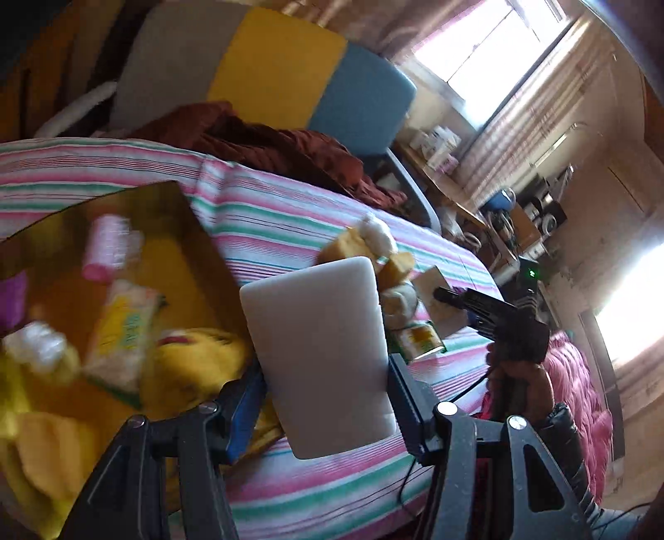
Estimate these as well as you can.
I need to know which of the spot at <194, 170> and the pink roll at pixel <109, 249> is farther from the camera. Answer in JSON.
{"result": "spot at <194, 170>"}
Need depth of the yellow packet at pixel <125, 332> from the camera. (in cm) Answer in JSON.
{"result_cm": 16.1}
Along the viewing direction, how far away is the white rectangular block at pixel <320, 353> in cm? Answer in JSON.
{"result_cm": 10.3}
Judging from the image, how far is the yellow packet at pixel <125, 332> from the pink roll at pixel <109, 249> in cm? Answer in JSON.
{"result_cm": 8.9}
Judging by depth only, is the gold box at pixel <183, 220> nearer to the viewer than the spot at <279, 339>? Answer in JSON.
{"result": false}
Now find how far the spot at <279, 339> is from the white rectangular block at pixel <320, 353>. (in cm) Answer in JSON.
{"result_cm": 1.8}
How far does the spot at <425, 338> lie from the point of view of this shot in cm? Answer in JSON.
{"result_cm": 35.6}
